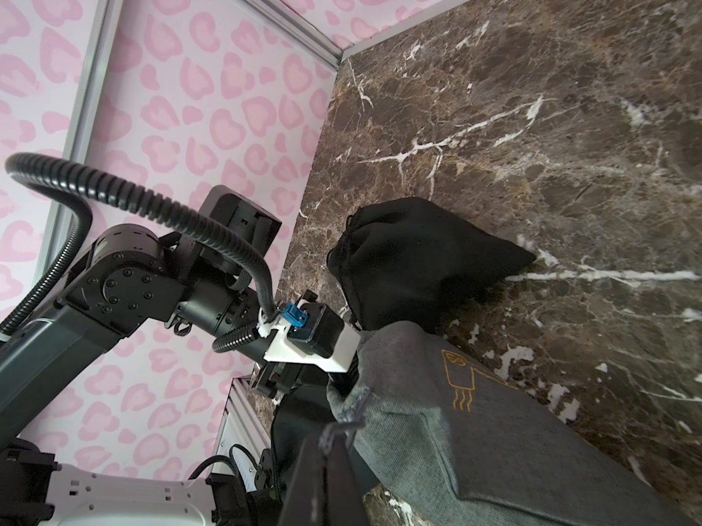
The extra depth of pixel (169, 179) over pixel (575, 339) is 31 cm.
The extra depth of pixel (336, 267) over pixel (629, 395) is 18 cm.
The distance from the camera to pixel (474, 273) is 32 cm.
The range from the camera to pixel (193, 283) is 28 cm.
